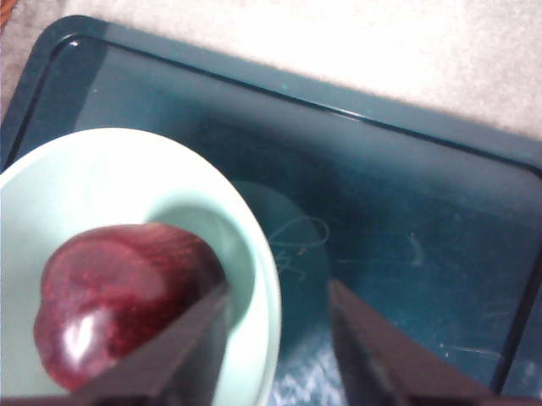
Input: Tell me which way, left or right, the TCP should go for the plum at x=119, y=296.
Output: Hmm, left.
